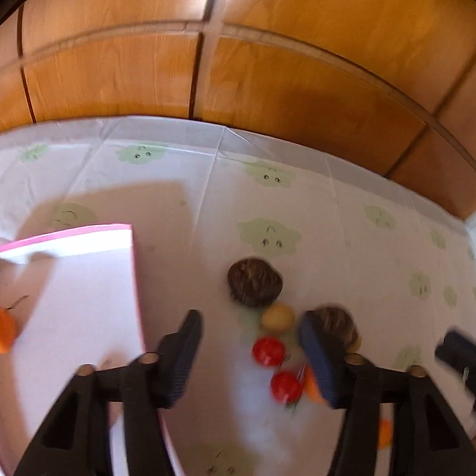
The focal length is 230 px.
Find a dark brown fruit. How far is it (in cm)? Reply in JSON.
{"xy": [255, 285], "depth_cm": 17.9}
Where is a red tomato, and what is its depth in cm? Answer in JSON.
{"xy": [267, 349], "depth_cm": 15.8}
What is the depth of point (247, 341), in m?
0.18
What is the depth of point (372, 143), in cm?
32.2
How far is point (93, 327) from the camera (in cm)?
14.1
